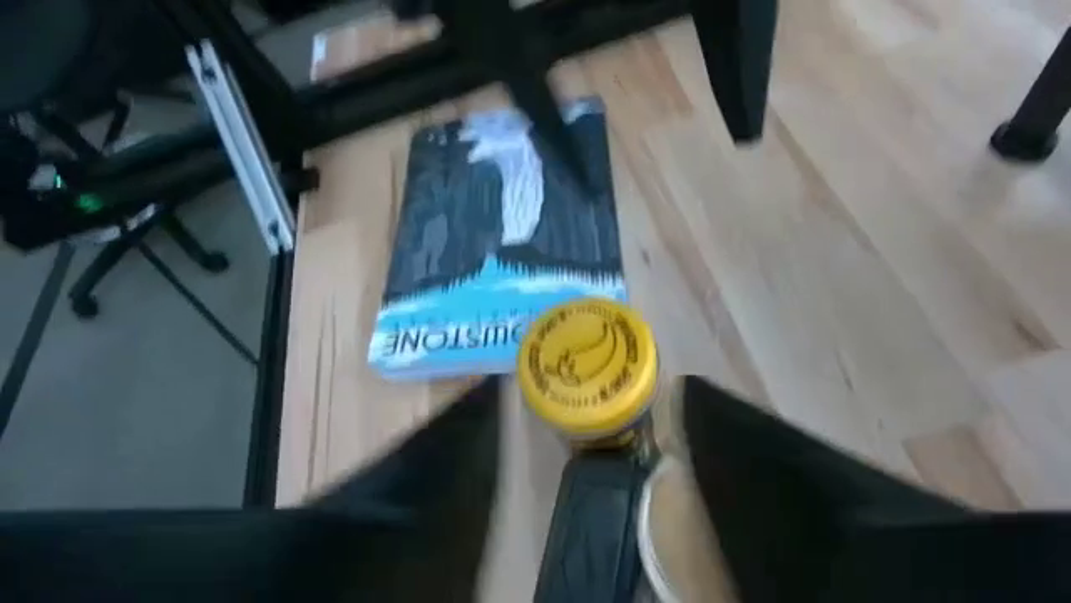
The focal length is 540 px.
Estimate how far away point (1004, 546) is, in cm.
4.0
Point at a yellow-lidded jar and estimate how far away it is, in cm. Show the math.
Pixel: (589, 352)
Opposite edges: (587, 298), (587, 446)
Size in the image = 446 - 298 = 148 px
Physical size ~ 5.1 cm
Distance from the camera = focal length * physical size / size in the image = 540 * 5.1 / 148 = 18.6 cm
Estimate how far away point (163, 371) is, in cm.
144.8
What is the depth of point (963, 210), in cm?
29.8
